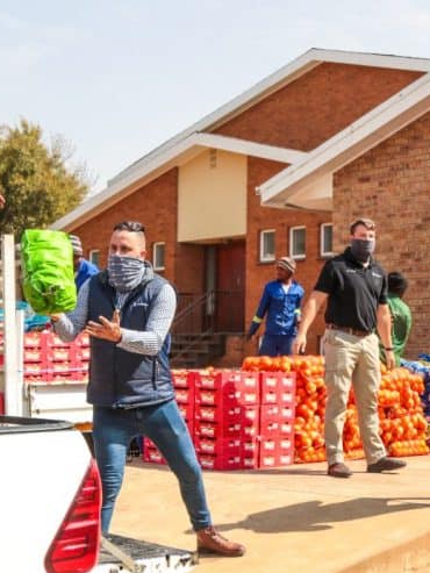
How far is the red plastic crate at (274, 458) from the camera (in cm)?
956.2
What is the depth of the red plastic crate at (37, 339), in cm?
968.8
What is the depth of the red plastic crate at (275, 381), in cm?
950.0
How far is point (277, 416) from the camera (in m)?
9.492
